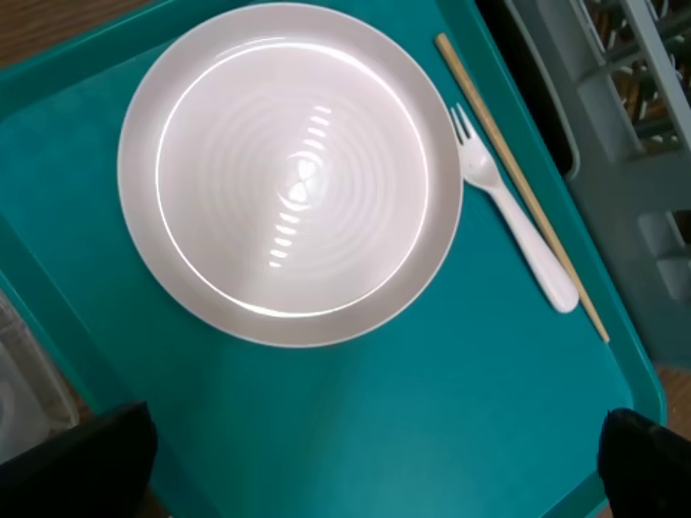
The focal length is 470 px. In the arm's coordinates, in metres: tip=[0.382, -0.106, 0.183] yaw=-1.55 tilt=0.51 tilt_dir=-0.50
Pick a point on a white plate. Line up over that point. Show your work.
White plate: at (288, 164)
Where the gripper would land: (291, 313)
Gap right in the image ≈ -0.002 m
Gap up in the image ≈ 0.085 m
Image right, in the arm's axes = (cos(yaw), sin(yaw)) = (cos(-1.55), sin(-1.55)) = (0.021, -1.000)
Image up, in the arm's axes = (-sin(yaw), cos(yaw)) = (1.000, 0.021)
Move = gap right * image right + gap up * image up = -0.002 * (0.021, -1.000) + 0.085 * (1.000, 0.021) = (0.085, 0.004) m
Goal = tip + move = (0.382, -0.106) + (0.085, 0.004) = (0.467, -0.102) m
Length of the move = sqrt(0.085^2 + 0.004^2) = 0.085 m
Lined up before the move (within 0.02 m)? 0.085 >= 0.02, so no
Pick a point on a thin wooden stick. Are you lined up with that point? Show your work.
Thin wooden stick: at (442, 42)
Where the gripper would land: (291, 313)
Gap right in the image ≈ 0.091 m
Gap up in the image ≈ 0.165 m
Image right, in the arm's axes = (cos(yaw), sin(yaw)) = (cos(-1.55), sin(-1.55)) = (0.021, -1.000)
Image up, in the arm's axes = (-sin(yaw), cos(yaw)) = (1.000, 0.021)
Move = gap right * image right + gap up * image up = 0.091 * (0.021, -1.000) + 0.165 * (1.000, 0.021) = (0.167, -0.088) m
Goal = tip + move = (0.382, -0.106) + (0.167, -0.088) = (0.549, -0.194) m
Length of the move = sqrt(0.167^2 + (-0.088)^2) = 0.189 m
Lined up (within 0.02 m)? 0.189 >= 0.02, so no
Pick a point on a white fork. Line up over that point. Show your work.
White fork: at (481, 173)
Where the gripper would land: (291, 313)
Gap right in the image ≈ 0.118 m
Gap up in the image ≈ 0.086 m
Image right, in the arm's axes = (cos(yaw), sin(yaw)) = (cos(-1.55), sin(-1.55)) = (0.021, -1.000)
Image up, in the arm's axes = (-sin(yaw), cos(yaw)) = (1.000, 0.021)
Move = gap right * image right + gap up * image up = 0.118 * (0.021, -1.000) + 0.086 * (1.000, 0.021) = (0.088, -0.116) m
Goal = tip + move = (0.382, -0.106) + (0.088, -0.116) = (0.470, -0.222) m
Length of the move = sqrt(0.088^2 + (-0.116)^2) = 0.146 m
Lined up before the move (within 0.02 m)? 0.146 >= 0.02, so no
